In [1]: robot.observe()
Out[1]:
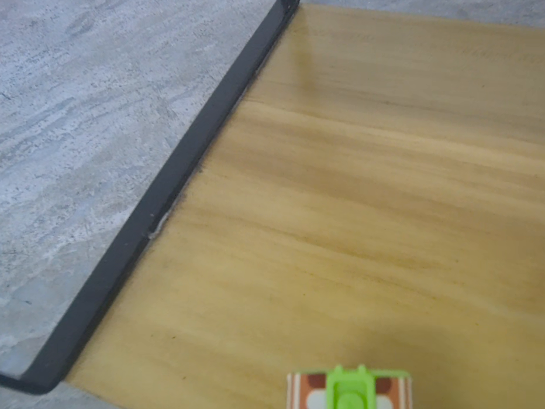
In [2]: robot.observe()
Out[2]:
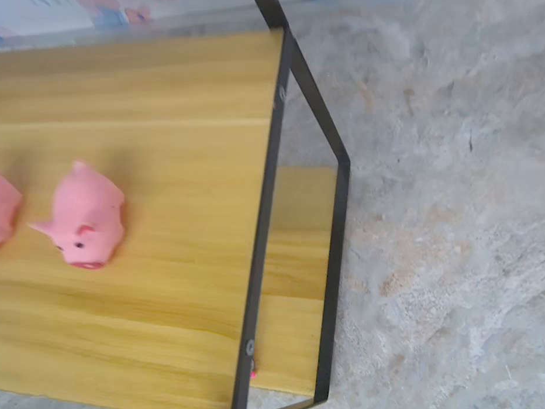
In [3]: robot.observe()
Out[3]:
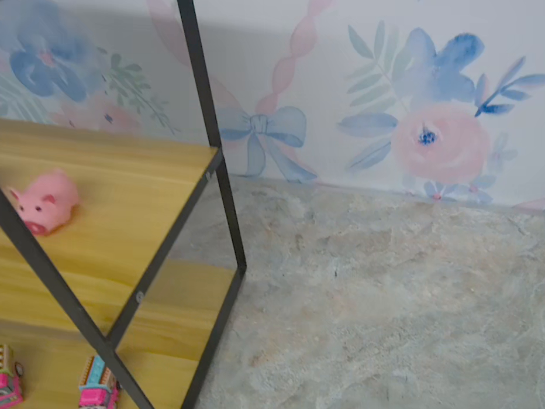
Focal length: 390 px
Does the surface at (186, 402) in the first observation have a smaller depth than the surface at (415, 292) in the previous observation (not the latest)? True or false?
true
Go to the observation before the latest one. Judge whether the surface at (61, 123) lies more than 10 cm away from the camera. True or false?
true
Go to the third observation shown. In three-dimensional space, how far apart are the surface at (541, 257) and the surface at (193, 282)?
46.3 cm
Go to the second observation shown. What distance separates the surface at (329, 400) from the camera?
32.4 cm
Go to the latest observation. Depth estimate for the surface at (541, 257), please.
48.4 cm
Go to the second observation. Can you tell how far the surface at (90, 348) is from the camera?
21.6 cm
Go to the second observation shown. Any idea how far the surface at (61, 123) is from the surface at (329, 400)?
27.1 cm
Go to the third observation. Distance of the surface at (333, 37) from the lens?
52.6 cm
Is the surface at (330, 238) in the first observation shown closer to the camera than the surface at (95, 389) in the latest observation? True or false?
true
